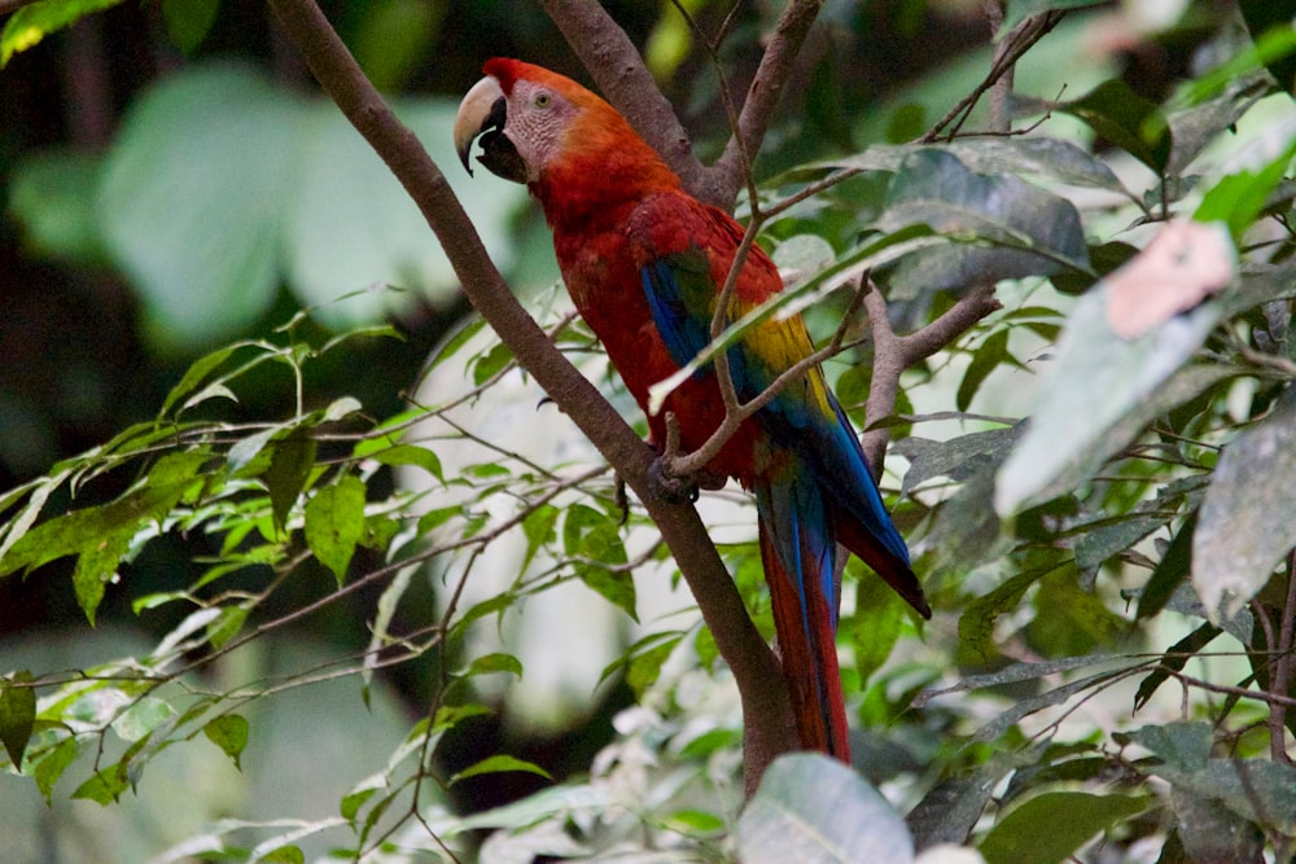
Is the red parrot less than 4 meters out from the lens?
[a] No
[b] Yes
b
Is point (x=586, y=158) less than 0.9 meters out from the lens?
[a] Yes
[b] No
b
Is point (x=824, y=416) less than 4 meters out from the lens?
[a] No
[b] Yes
b
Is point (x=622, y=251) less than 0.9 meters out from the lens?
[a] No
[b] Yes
a
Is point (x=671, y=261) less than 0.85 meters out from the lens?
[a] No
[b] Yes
a
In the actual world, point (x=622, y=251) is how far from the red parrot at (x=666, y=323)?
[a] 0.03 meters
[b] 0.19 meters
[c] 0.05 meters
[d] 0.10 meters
d
